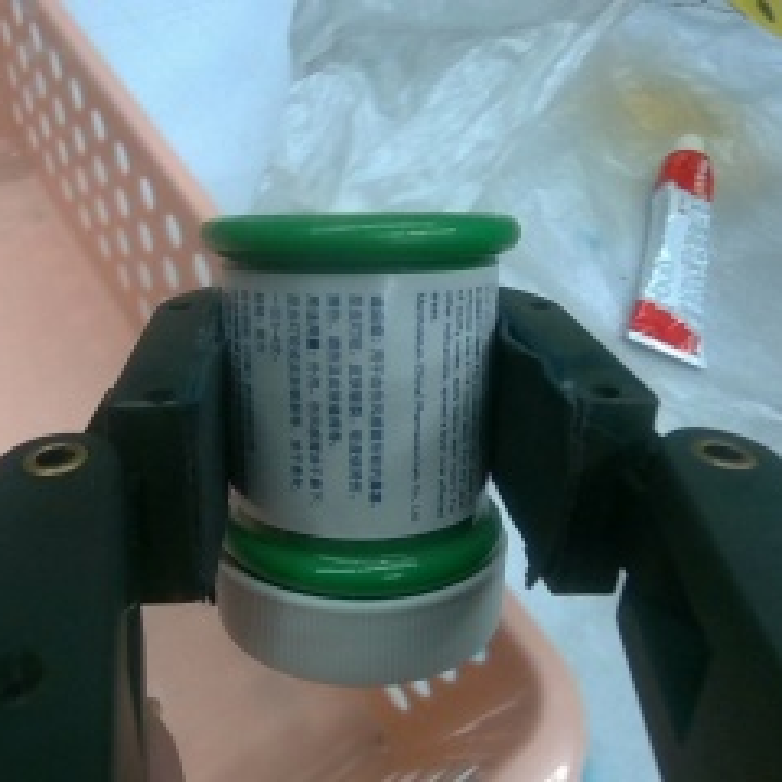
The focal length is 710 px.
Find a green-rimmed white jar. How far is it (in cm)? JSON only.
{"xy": [360, 568], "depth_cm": 9.1}
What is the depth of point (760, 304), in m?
0.30
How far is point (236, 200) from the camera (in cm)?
28.3
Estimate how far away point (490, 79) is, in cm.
35.6
